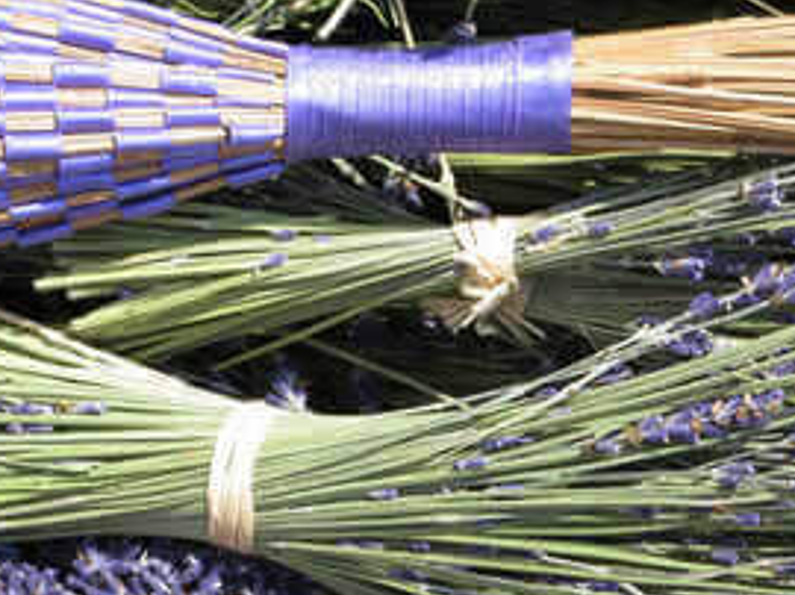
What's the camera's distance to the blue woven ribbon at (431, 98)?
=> Roughly 57.8cm from the viewpoint.
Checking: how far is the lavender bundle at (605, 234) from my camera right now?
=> It's about 58.6cm away.
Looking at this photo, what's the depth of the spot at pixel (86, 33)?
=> Depth: 56.8cm.
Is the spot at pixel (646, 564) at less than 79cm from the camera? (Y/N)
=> Y
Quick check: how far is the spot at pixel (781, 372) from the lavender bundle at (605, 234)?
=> Close to 5.4cm.
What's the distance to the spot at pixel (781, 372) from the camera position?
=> Its depth is about 57.2cm.
